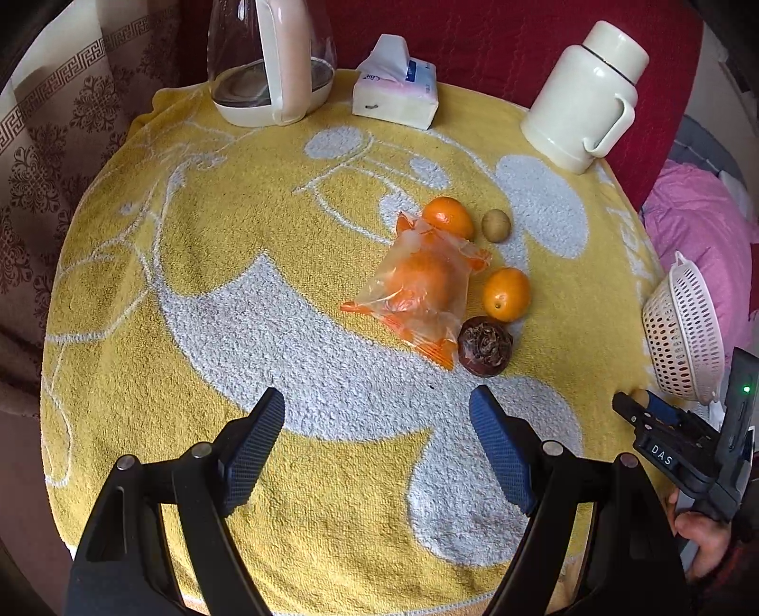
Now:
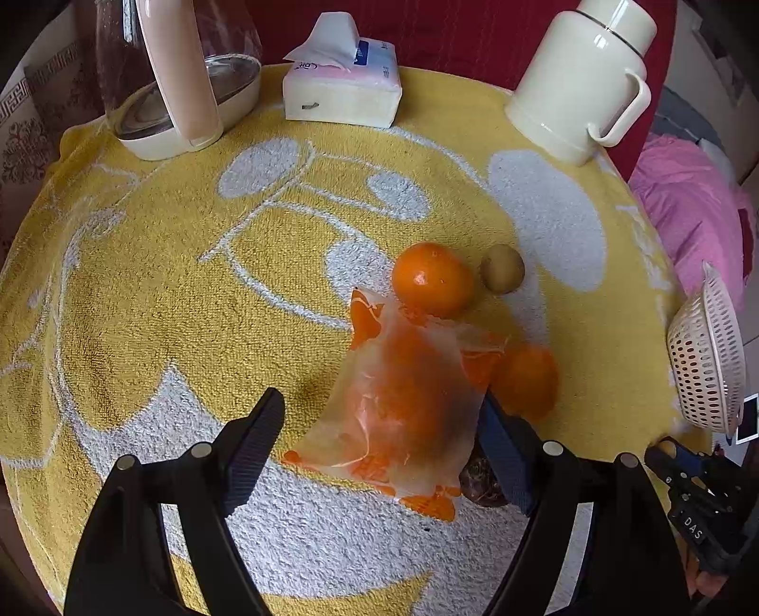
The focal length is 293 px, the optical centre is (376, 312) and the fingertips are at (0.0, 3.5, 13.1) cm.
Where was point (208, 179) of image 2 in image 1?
[296, 145]
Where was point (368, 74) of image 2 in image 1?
[415, 89]
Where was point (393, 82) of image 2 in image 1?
[432, 97]
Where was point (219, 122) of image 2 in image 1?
[307, 106]
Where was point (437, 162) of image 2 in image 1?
[459, 156]
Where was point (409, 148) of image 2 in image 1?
[439, 145]
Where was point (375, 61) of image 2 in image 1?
[420, 80]
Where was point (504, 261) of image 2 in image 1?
[498, 220]
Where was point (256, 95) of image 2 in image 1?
[327, 94]
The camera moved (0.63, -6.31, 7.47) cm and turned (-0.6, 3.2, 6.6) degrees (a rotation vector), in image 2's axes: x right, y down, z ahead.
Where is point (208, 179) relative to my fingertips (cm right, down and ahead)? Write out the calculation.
Match in image 1: (296, 145)
Lens distortion: too large to triangulate
Depth ~ 16.5 cm
Right of the camera ~ -11.8 cm
Down from the camera ~ -9.3 cm
Offset = (right, down, depth) - fingertips = (-11.8, -9.3, 16.5) - (0.0, 3.5, 13.1) = (-11.8, -12.8, 3.4) cm
Between the fingers? no
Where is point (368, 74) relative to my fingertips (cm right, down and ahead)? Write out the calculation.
Match in image 1: (415, 89)
Lens distortion: too large to triangulate
Depth ~ 16.8 cm
Right of the camera ~ -0.6 cm
Down from the camera ~ -18.2 cm
Offset = (right, down, depth) - fingertips = (-0.6, -18.2, 16.8) - (0.0, 3.5, 13.1) = (-0.6, -21.7, 3.7) cm
Between the fingers? no
